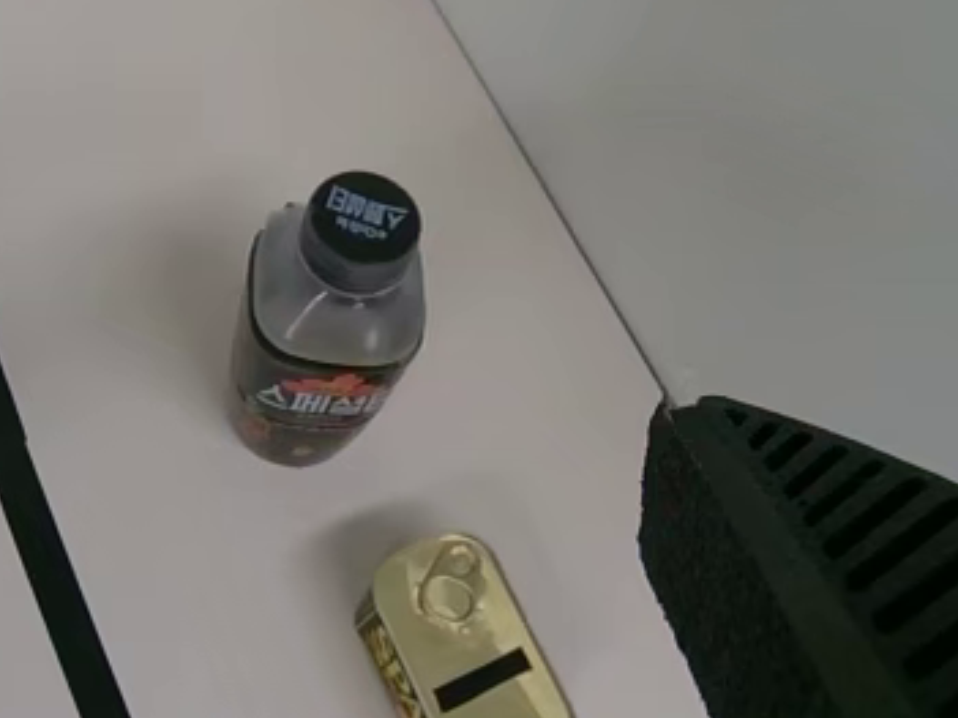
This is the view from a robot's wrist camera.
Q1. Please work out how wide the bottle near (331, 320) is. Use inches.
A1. roughly 2.6 inches

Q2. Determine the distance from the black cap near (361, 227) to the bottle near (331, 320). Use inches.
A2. 1.5 inches or so.

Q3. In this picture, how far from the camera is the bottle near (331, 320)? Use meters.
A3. Somewhere near 0.381 meters.

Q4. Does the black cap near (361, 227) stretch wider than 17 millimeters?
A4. yes

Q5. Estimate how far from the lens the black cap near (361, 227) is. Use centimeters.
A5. Roughly 36.0 centimeters.

